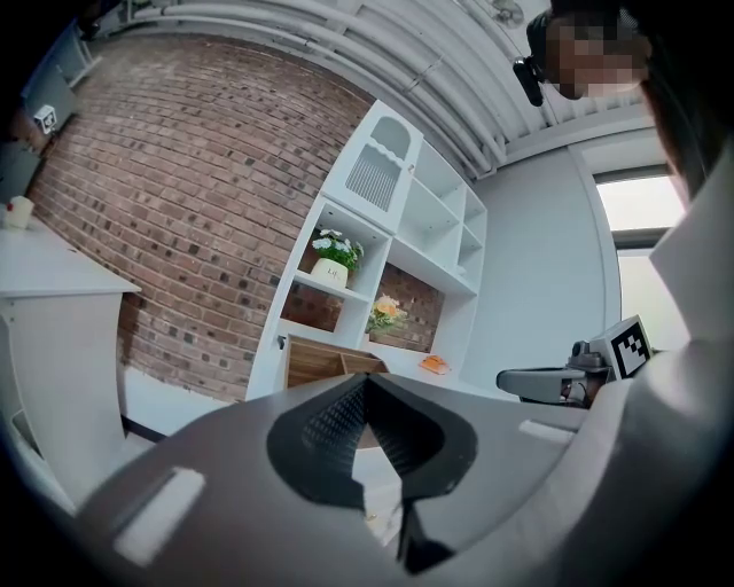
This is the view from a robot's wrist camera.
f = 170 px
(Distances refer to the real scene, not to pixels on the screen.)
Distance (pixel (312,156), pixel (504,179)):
1798 mm
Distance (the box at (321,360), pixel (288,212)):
710 mm
